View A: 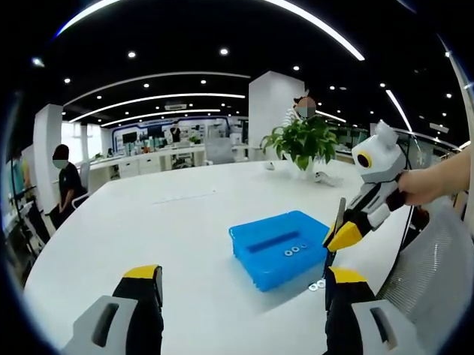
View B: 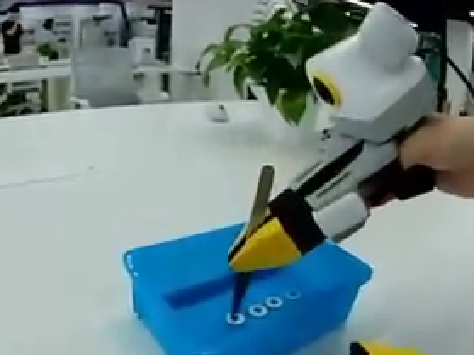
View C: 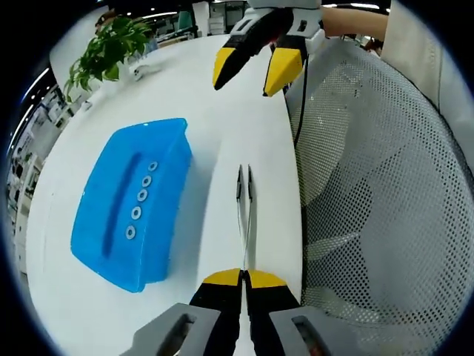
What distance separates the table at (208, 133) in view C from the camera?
20.3 centimetres.

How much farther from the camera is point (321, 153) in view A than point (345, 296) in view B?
40.1 centimetres.

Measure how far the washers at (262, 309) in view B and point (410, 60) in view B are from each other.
22.2 centimetres.

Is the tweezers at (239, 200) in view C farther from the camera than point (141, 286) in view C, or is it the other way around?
The tweezers at (239, 200) in view C.

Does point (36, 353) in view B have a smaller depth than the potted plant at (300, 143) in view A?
Yes.

